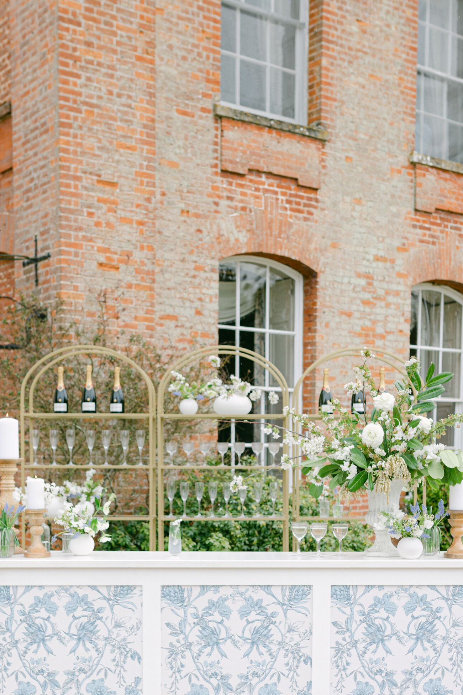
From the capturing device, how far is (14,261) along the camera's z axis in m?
6.38

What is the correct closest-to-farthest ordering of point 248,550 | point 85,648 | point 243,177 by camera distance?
point 85,648
point 248,550
point 243,177

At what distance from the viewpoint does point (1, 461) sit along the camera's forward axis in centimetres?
351

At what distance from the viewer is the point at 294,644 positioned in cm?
325

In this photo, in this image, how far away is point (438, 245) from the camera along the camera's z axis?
7.67 metres

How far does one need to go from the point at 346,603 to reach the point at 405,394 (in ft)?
3.39

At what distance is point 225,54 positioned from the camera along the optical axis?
6706 millimetres

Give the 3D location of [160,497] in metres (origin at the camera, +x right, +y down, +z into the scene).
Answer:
(-0.41, 0.87, 4.15)

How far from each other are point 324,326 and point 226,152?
1818 mm

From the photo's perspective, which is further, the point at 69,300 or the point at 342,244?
the point at 342,244

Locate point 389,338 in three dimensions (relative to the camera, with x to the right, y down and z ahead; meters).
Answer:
(1.60, -0.09, 7.30)

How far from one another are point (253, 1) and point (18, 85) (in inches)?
93.3

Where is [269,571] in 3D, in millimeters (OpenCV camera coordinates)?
(176, 1029, 3266)

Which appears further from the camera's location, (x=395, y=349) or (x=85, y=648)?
(x=395, y=349)

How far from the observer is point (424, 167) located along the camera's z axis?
7601 millimetres

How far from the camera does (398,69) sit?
742 centimetres

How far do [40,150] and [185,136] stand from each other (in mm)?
1194

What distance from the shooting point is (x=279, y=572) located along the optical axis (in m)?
3.26

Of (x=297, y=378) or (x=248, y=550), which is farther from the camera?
(x=297, y=378)

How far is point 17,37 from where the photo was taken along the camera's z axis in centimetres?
611

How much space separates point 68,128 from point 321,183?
2.45 meters

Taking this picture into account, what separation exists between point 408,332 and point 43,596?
5177 mm

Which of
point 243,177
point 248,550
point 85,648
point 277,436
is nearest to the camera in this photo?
point 85,648
